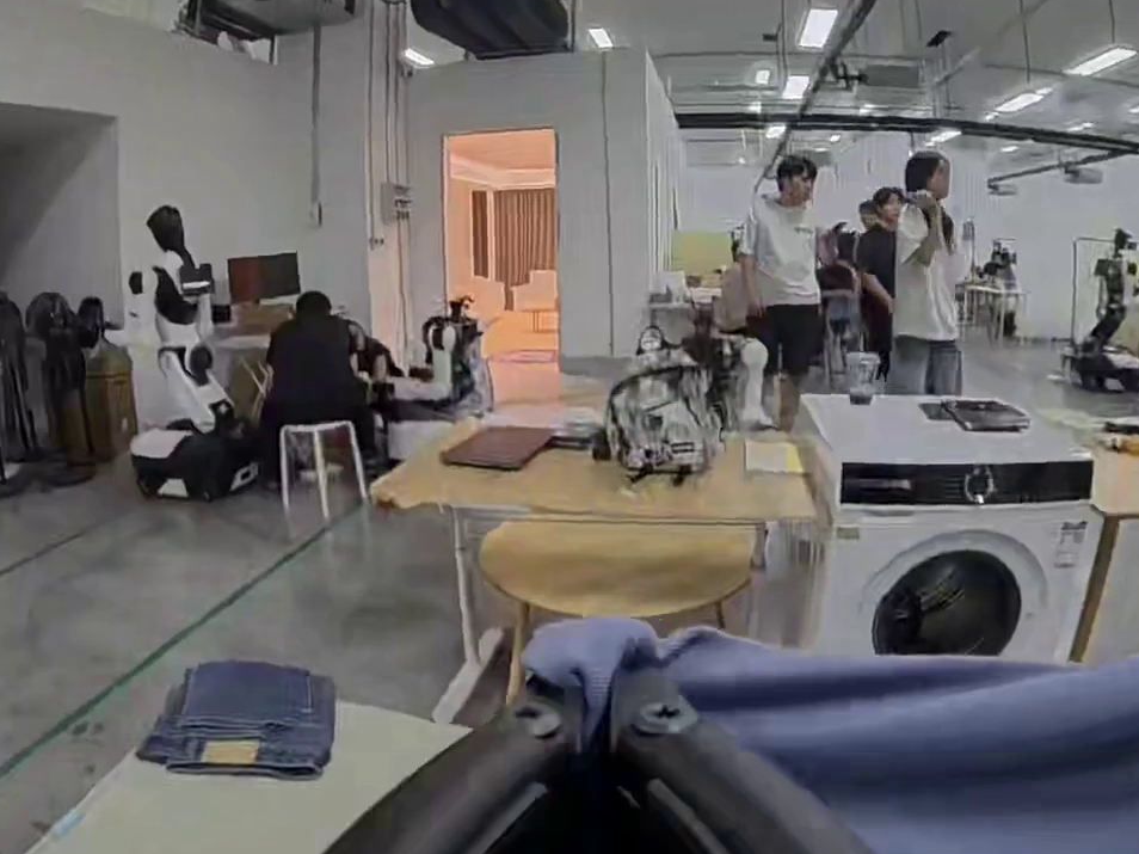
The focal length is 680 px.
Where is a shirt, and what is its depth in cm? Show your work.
Location: (777, 246)
Edges: (779, 202), (783, 304)
Span in pixels = √((783 − 779)² + (304 − 202)²) = 102 px
True span ≈ 56.8 cm
Distance from the camera = focal length × true span / span in pixels = 680 × 56.8 / 102 = 378.7 cm
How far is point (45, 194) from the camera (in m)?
4.016
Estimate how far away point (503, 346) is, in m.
6.899
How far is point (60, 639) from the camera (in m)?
1.862
